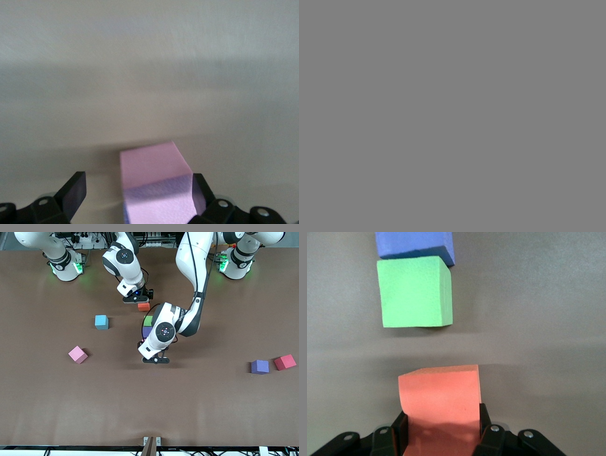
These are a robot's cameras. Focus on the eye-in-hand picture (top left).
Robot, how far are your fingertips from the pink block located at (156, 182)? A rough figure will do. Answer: ~3cm
